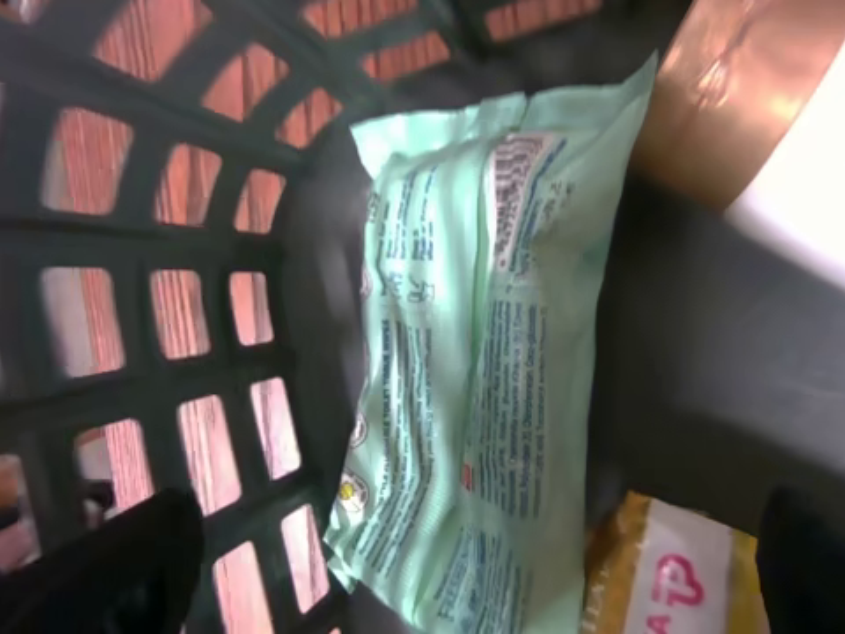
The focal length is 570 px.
From the camera's viewpoint, would 'go left of the yellow packet near [671, 573]' be a good hint for finding the mint-green packet near [469, 335]?
Yes.
After turning this image a quarter turn counterclockwise, is the mint-green packet near [469, 335] below or above the yellow packet near [671, 573]?
Below.
